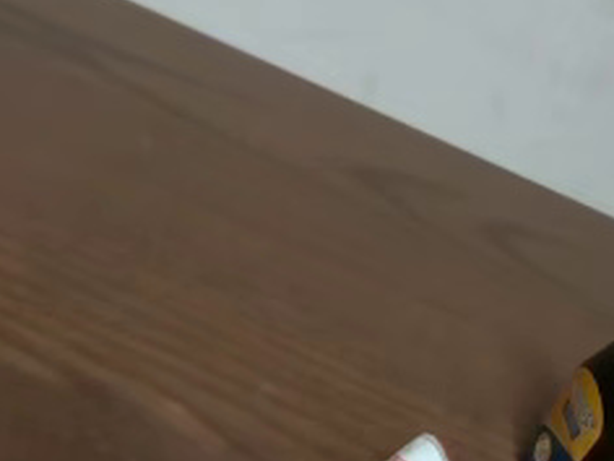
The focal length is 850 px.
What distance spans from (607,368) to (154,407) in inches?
6.73

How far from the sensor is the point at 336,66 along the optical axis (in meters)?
0.607

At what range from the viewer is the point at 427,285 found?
0.453 m

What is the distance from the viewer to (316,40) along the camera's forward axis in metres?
0.603

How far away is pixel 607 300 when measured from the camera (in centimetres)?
50.0

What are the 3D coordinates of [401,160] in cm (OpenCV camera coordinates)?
(6.4, -4.6, 56.3)

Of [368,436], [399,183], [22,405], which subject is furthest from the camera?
[399,183]

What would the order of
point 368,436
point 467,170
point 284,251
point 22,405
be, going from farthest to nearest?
point 467,170 > point 284,251 > point 368,436 > point 22,405

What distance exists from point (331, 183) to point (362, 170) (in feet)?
0.116

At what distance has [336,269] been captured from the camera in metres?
0.440

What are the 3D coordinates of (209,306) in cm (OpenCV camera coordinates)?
(-4.1, 3.4, 38.7)

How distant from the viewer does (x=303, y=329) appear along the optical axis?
393 millimetres

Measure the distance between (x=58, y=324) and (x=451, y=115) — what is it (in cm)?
33.8

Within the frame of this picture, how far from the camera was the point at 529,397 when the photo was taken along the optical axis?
399mm

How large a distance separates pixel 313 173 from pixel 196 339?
6.84 inches

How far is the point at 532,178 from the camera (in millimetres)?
605

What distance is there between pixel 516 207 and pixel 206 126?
8.21 inches

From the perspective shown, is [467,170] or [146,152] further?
[467,170]

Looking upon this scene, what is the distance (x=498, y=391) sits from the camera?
1.295ft

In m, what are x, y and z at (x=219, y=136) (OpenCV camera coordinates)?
(-0.048, -0.054, 0.514)

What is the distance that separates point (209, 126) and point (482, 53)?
0.635ft

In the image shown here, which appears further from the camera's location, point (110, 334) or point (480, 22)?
point (480, 22)

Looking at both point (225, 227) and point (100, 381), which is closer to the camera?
point (100, 381)
